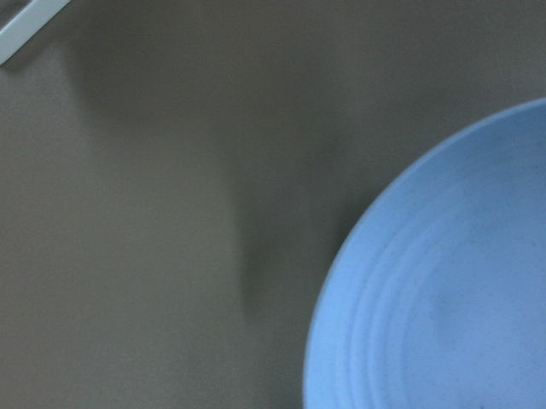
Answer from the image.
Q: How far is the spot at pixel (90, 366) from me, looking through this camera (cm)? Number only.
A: 19.5
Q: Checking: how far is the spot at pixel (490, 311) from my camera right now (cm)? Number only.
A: 18.1
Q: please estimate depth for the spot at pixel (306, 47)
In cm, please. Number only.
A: 18.1
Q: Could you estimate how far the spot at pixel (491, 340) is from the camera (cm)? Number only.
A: 18.1
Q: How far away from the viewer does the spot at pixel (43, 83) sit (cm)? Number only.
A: 18.7
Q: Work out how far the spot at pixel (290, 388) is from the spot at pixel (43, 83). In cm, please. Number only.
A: 18.9
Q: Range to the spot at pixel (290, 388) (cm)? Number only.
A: 19.3
